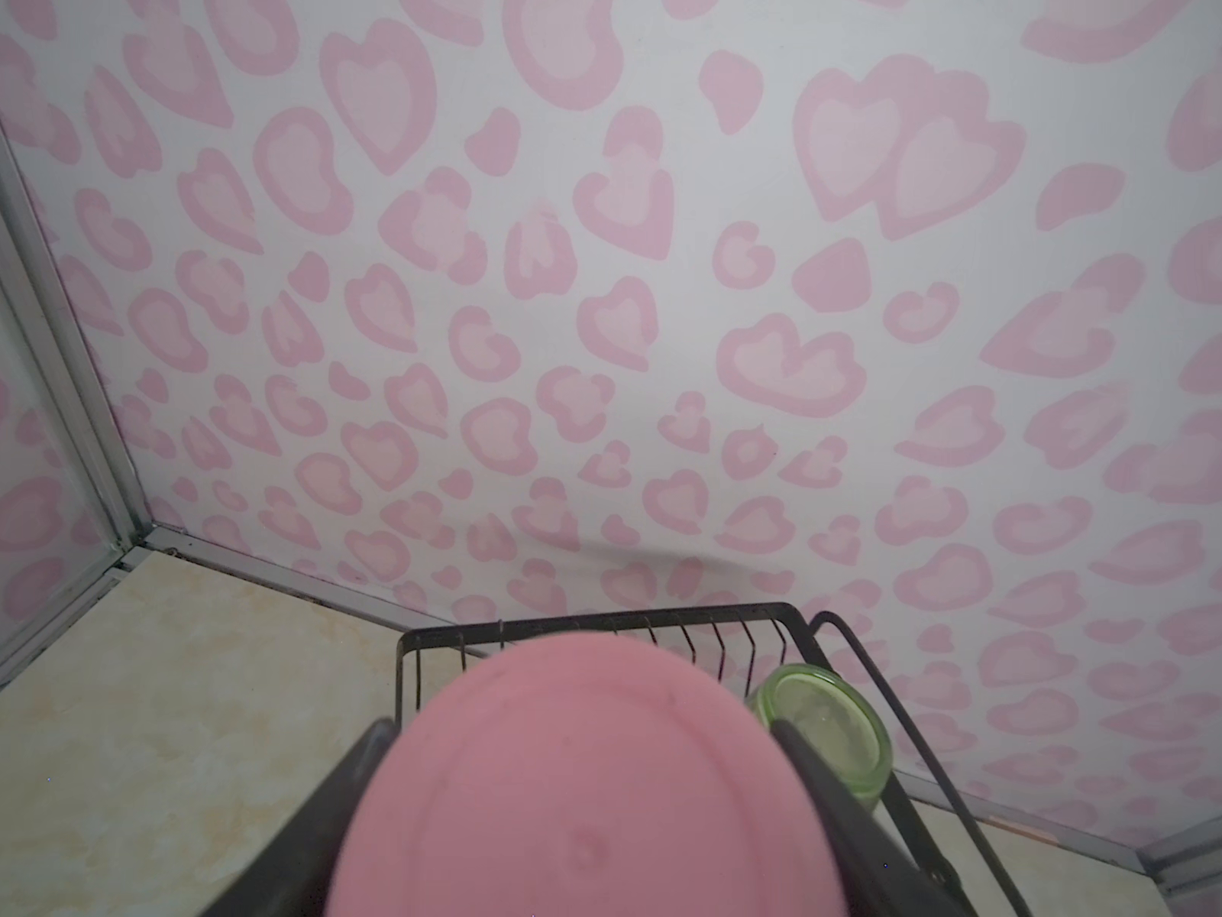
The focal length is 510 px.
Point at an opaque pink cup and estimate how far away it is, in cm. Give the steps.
Position in the image: (584, 785)
Edge pixels: (375, 775), (795, 775)
Size in the image = 795 − 375 = 420 px
Physical size ≈ 5.7 cm
Distance = focal length × physical size / size in the image = 510 × 5.7 / 420 = 6.9 cm
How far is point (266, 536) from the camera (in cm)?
56.9
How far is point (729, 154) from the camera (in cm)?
30.1
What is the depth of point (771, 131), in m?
0.291
